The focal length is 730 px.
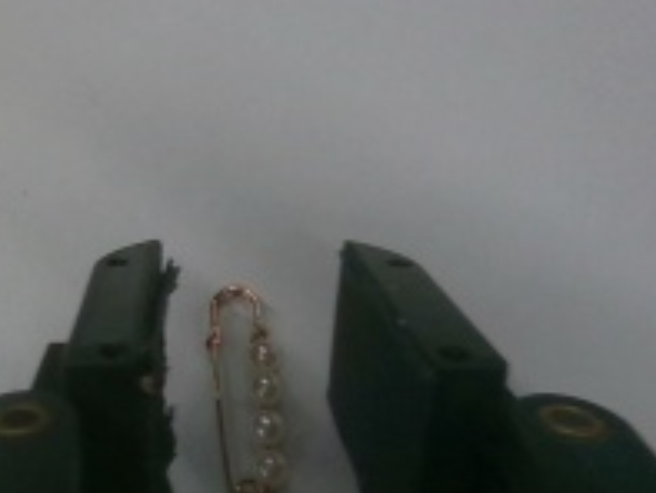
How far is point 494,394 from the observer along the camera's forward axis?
75 millimetres

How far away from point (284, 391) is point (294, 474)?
1.4 cm

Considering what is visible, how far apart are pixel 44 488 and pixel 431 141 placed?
110 millimetres

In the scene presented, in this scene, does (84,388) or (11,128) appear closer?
(84,388)

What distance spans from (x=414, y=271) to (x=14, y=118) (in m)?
0.09

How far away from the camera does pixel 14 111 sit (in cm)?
14.2

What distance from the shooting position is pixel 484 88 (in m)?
0.16

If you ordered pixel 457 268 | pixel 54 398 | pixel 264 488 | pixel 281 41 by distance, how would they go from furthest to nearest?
pixel 281 41 → pixel 457 268 → pixel 264 488 → pixel 54 398

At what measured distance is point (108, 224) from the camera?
132 millimetres

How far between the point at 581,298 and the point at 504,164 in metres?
0.03

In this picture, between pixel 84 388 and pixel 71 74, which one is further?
pixel 71 74

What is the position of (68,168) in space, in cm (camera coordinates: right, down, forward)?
(-5.1, -1.6, 13.7)

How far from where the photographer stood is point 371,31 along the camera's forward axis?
162mm

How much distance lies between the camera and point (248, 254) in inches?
5.24

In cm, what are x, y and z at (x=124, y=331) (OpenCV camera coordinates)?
(-2.2, 0.9, 7.6)

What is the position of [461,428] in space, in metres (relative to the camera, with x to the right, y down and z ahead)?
(0.013, 0.018, 0.075)

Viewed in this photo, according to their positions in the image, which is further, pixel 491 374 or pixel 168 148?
pixel 168 148

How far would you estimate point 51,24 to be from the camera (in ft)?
0.50

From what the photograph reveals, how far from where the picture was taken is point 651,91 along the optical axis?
0.531 ft

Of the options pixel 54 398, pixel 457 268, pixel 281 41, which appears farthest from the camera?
pixel 281 41

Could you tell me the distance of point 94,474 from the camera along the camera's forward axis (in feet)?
0.24

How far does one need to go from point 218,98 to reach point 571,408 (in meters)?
0.10
